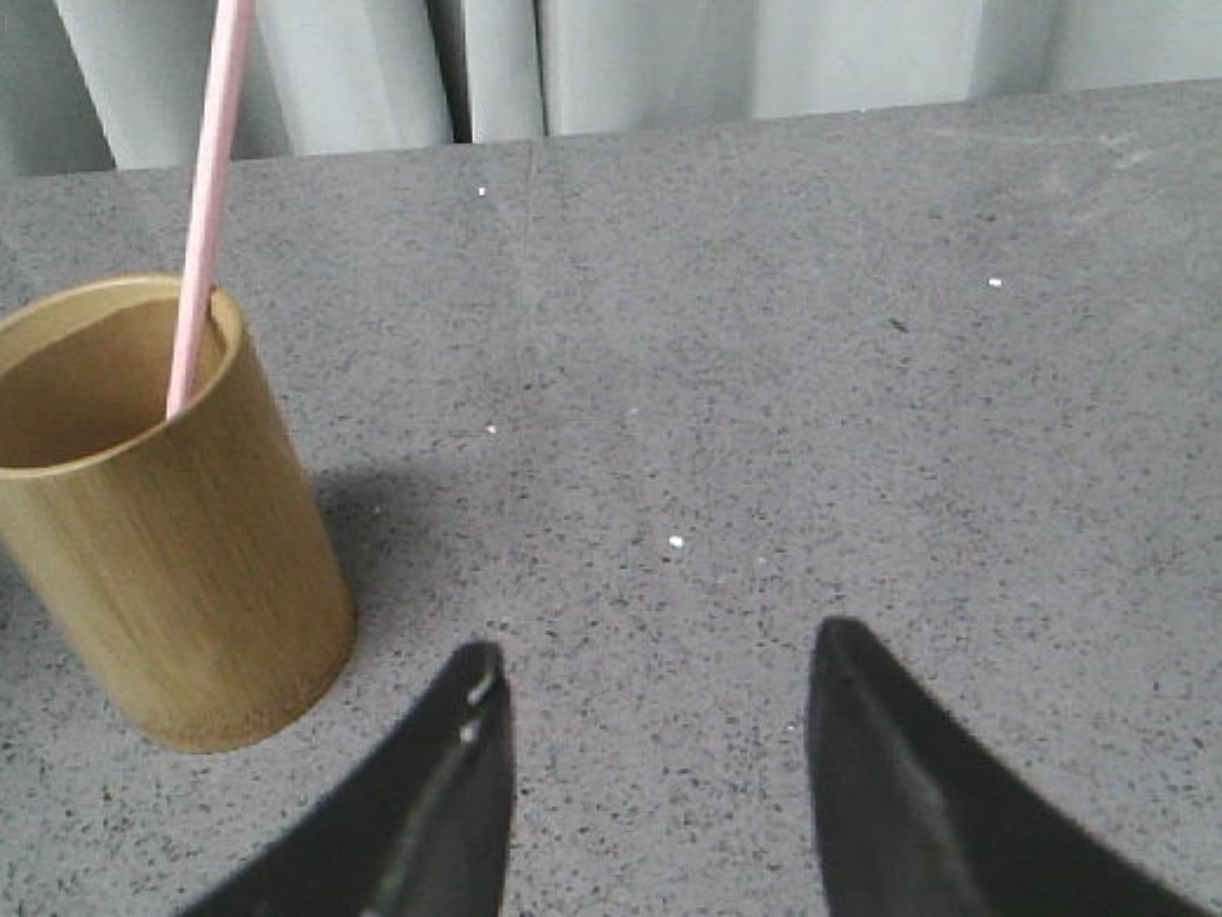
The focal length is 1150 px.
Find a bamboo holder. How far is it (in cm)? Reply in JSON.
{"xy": [170, 539], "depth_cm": 30.2}
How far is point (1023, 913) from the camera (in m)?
0.066
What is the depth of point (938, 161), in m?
0.599
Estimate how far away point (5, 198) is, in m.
0.627
